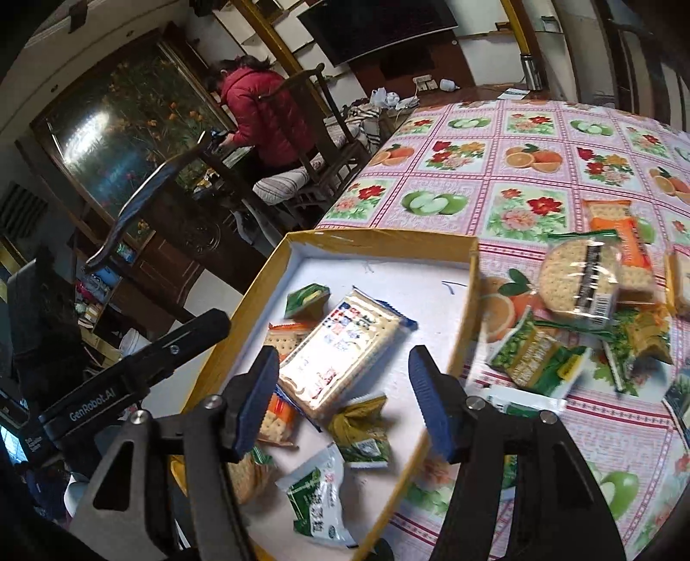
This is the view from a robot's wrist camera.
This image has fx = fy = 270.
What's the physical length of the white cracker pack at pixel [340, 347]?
10.3 centimetres
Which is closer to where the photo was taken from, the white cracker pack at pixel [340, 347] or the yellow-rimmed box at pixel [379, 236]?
the white cracker pack
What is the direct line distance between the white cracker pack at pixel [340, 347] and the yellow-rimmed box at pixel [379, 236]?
11.1 centimetres
